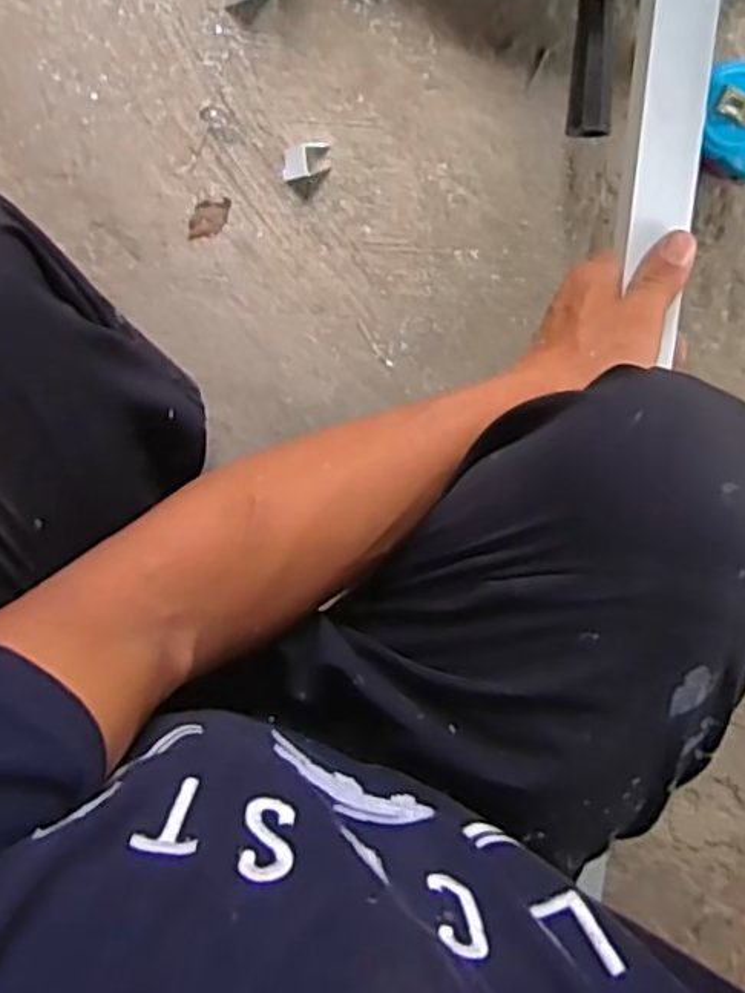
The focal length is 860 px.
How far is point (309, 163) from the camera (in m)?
0.636
